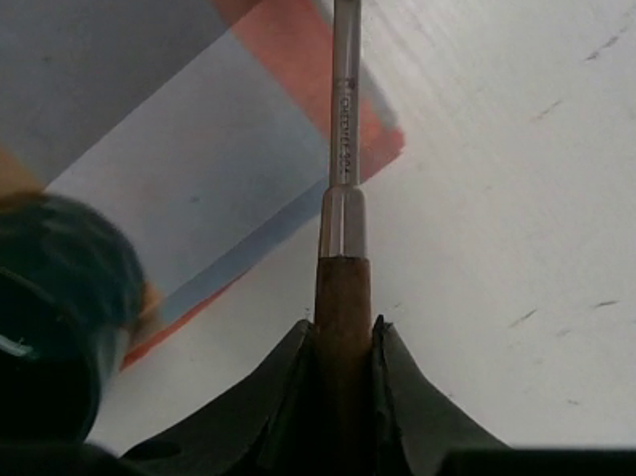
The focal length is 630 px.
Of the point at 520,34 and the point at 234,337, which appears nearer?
the point at 520,34

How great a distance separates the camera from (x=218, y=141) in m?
0.267

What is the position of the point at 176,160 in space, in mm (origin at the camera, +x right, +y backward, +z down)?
(-59, -269, -32)

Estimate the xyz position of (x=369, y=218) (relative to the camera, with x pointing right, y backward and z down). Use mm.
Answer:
(24, -286, -9)

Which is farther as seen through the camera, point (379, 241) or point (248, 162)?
point (379, 241)

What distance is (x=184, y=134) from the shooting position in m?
0.266

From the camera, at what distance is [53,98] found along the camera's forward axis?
25.9cm

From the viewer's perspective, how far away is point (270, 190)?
27.4 centimetres

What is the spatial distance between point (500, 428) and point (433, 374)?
55 millimetres

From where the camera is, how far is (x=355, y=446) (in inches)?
4.30

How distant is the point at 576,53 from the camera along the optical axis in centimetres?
26.5

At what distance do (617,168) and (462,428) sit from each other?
24.3 cm

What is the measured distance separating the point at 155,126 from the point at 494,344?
19.2 cm

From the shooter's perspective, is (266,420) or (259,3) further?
(259,3)

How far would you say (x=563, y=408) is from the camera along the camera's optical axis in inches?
13.03

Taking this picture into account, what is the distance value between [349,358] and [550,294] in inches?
8.62

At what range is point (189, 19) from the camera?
0.820ft

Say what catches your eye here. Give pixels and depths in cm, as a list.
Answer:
- handle [341, 334]: 11.9 cm
